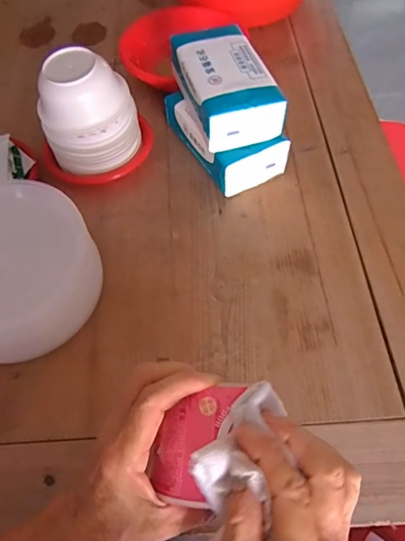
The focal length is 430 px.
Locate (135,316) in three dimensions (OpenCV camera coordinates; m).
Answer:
(-0.071, 0.049, 0.459)

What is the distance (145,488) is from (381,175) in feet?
1.523

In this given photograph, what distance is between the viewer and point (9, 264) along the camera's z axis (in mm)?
419

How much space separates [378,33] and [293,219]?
195.6 centimetres

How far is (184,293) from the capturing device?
475 millimetres

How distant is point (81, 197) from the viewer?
0.557 m

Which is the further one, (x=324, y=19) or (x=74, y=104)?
(x=324, y=19)

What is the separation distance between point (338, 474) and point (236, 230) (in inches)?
12.91

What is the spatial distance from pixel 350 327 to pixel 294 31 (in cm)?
54.0

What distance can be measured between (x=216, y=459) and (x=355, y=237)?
0.341m

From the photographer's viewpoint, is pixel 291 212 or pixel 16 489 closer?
pixel 16 489

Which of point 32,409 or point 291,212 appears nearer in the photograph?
point 32,409

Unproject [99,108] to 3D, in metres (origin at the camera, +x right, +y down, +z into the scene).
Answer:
(-0.118, -0.185, 0.495)

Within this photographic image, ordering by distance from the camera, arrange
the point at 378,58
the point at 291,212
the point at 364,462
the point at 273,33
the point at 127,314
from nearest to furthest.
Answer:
the point at 364,462
the point at 127,314
the point at 291,212
the point at 273,33
the point at 378,58

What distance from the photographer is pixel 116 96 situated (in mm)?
501

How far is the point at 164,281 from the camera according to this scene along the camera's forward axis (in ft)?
1.585

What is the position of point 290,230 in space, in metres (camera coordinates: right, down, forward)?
(0.104, -0.048, 0.511)

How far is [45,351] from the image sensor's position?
17.03 inches

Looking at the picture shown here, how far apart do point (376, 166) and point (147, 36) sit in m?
0.405

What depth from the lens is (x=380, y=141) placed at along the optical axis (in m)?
0.581

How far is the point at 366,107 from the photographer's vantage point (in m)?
0.621

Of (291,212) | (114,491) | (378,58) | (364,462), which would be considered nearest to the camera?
(114,491)

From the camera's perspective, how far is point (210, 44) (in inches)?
20.42
